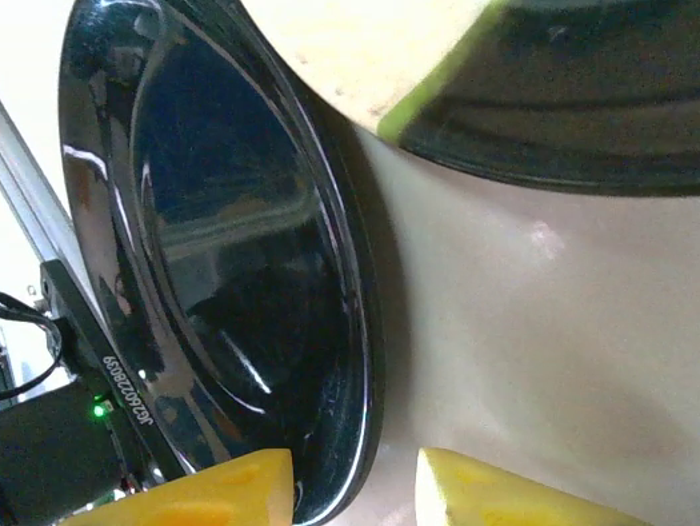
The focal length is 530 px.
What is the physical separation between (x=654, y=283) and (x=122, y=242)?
0.156 m

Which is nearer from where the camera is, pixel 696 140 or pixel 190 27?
pixel 696 140

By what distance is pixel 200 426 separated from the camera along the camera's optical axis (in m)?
0.163

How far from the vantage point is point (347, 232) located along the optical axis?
0.092 metres

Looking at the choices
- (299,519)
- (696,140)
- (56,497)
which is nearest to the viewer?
(696,140)

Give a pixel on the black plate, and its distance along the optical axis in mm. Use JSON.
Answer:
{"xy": [231, 259], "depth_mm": 132}

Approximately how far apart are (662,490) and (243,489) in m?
0.063

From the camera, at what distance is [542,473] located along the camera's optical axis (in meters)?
0.093

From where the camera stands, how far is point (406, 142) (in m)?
0.071

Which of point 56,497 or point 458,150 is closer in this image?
point 458,150

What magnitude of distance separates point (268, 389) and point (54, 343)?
22.4cm

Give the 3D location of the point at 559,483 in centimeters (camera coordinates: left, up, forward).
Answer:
(-3.7, -3.9, 9.1)

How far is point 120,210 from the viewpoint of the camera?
167mm

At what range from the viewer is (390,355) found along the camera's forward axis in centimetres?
11.5

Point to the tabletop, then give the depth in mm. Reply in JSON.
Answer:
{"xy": [564, 313], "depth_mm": 82}

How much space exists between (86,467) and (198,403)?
0.128 metres

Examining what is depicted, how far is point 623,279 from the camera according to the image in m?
0.074

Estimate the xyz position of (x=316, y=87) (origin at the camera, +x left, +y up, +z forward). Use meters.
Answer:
(0.005, 0.027, 0.081)

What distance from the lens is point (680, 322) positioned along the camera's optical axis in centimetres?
7.0
